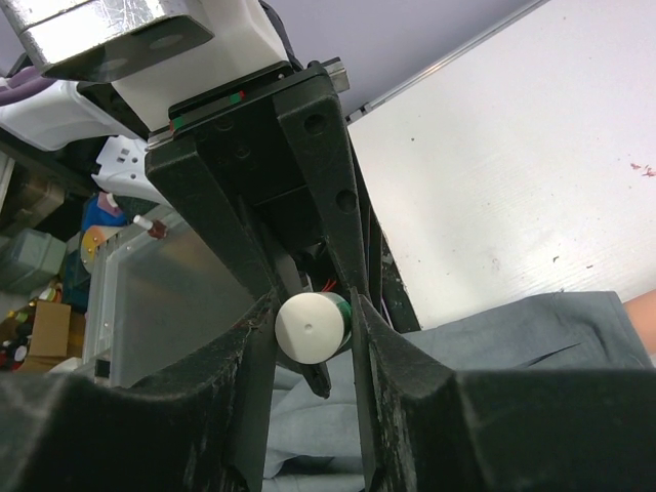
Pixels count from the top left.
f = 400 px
(1) From where the camera stands, is point (555, 16) or point (188, 72) closer?
Solution: Point (188, 72)
(2) Along the camera's viewing axis, how much farther is point (133, 361) than point (84, 29)? Roughly is fine. Say it as you would aloud.
Solution: Five hundred ninety millimetres
(3) Please estimate how far point (34, 290) lies from point (129, 242). Roughly is fine. Say it as you would aloud.
Solution: One thousand eight hundred seventy-four millimetres
